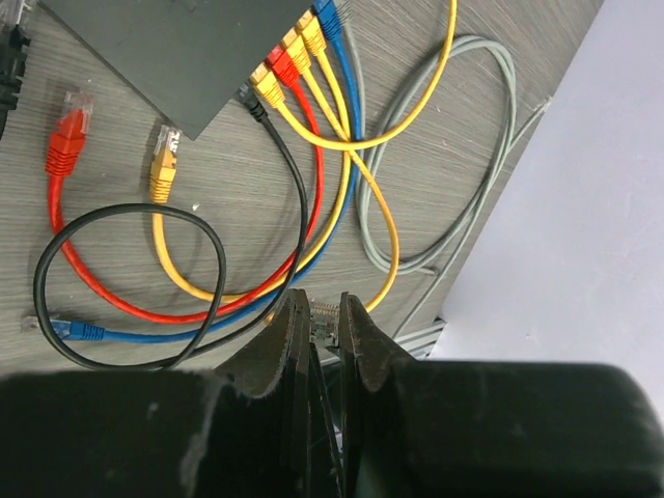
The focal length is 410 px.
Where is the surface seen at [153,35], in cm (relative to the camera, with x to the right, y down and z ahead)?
(-8.1, -9.7, 18.2)

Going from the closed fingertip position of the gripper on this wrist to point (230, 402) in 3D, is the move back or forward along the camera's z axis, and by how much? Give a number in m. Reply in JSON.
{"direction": "back", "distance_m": 0.107}

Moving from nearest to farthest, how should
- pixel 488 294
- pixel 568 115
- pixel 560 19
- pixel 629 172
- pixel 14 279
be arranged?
pixel 14 279
pixel 560 19
pixel 629 172
pixel 568 115
pixel 488 294

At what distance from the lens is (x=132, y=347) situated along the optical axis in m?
0.29

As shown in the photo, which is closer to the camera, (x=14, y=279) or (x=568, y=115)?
(x=14, y=279)

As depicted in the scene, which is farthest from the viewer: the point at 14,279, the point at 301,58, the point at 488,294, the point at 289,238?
the point at 488,294

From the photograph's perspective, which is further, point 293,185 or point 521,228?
point 521,228

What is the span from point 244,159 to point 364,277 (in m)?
0.24

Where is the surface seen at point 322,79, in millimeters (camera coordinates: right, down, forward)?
(-8, -123, 290)

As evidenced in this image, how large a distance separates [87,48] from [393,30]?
219 mm

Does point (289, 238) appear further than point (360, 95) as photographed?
Yes

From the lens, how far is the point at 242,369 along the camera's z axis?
78 mm

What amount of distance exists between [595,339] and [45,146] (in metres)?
0.69

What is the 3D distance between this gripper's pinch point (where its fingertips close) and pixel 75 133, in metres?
0.15

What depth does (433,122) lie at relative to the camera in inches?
16.23

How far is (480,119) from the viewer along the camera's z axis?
47.7cm

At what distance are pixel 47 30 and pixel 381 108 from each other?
0.24 m

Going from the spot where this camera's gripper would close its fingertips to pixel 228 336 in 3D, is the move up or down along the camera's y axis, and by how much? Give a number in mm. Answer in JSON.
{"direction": "down", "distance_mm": 48}

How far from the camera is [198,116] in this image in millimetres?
216

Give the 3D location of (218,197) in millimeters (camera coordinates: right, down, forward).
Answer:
(-79, -37, 281)

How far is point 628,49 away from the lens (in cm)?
56.8

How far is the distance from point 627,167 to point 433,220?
303 mm

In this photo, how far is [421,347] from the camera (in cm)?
73.6

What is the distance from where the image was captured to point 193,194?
26.6cm

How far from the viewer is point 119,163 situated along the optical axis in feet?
0.74

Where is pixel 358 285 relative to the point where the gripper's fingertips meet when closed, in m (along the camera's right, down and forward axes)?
(0.033, 0.022, 0.325)

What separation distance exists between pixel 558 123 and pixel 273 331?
66.8 centimetres
